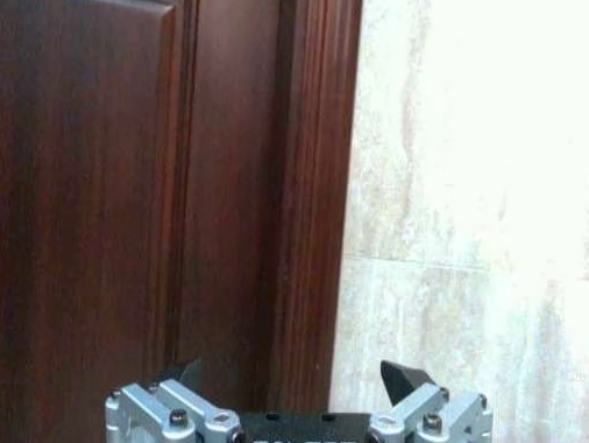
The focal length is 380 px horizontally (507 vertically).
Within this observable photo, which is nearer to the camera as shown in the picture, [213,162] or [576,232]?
[213,162]

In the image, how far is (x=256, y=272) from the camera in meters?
0.559

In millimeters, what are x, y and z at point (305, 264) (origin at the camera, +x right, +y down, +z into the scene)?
(13, 39, 466)

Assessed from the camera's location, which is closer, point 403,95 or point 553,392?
point 403,95

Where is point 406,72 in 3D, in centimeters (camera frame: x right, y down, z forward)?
(14.4, -14.3, 50.5)

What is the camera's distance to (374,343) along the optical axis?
507 mm

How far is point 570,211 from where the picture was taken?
1.918 ft

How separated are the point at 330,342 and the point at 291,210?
132mm

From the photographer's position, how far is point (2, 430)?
482mm

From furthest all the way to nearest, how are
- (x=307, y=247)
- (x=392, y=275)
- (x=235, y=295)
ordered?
(x=235, y=295)
(x=392, y=275)
(x=307, y=247)

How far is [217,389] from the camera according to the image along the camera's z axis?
0.557 m

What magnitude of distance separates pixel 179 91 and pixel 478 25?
410 mm

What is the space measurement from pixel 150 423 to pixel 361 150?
0.402 meters

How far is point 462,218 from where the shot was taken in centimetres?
53.5

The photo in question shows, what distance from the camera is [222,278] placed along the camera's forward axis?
552 mm

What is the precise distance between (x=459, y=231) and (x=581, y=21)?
0.957 feet

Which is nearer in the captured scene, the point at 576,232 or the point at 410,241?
the point at 410,241

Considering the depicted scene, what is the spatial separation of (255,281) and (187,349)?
0.124m

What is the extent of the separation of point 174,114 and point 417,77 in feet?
1.075

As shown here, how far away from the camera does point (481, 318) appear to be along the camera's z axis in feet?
1.802

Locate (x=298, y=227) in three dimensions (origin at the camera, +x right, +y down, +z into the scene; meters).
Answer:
(0.004, 0.006, 0.467)

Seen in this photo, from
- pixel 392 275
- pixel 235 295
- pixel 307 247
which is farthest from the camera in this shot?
pixel 235 295

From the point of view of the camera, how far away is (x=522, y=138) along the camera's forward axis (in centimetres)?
55.6
